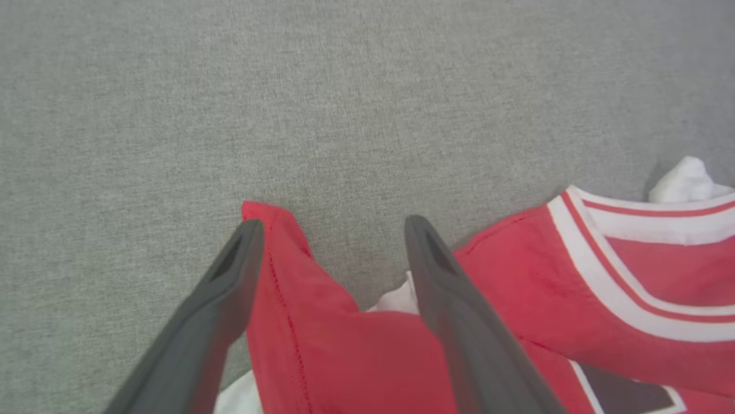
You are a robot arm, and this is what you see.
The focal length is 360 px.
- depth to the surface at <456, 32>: 22 cm.
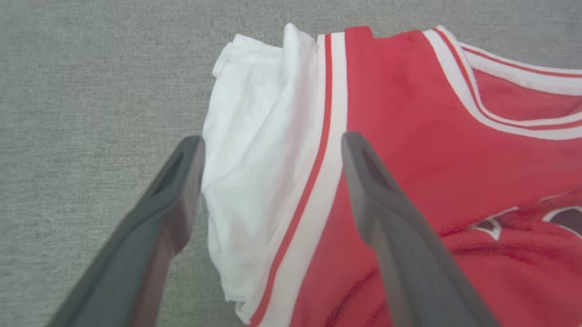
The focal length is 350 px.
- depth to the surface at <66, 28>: 20 cm.
